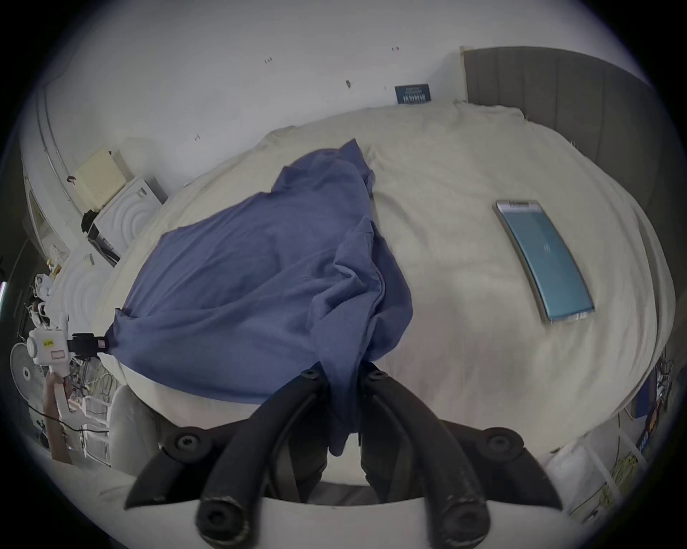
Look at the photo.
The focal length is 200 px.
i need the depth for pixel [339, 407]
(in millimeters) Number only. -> 82
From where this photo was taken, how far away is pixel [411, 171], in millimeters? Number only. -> 280
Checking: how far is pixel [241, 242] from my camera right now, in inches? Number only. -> 10.7
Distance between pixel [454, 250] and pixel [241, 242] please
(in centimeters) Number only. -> 27.6
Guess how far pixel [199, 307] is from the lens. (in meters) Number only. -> 0.214
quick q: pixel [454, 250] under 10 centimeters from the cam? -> no
